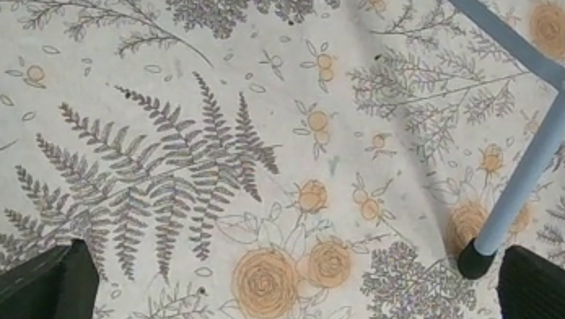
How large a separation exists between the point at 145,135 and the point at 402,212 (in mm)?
163

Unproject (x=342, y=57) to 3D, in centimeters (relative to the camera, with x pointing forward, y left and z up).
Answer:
(42.2, -3.7, 6.1)

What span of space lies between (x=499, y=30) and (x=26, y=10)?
0.755 feet

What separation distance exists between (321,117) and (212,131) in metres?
0.068

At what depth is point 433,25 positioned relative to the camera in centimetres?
45.7

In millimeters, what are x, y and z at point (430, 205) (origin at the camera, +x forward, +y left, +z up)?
(435, -93, -29)

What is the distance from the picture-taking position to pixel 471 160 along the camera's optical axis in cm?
45.5

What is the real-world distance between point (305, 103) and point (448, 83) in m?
0.109

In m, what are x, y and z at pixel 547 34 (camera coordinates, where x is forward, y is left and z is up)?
(0.504, -0.194, 0.091)

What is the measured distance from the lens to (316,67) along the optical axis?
16.26 inches

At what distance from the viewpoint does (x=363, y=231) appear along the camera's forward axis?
0.411m

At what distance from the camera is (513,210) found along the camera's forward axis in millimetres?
386

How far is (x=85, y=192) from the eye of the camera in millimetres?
344

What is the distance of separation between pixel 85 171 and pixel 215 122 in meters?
0.074

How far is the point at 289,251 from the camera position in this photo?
1.270 ft

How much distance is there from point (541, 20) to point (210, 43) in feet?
0.853

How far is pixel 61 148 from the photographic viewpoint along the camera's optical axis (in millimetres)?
342

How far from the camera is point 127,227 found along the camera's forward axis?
13.80 inches
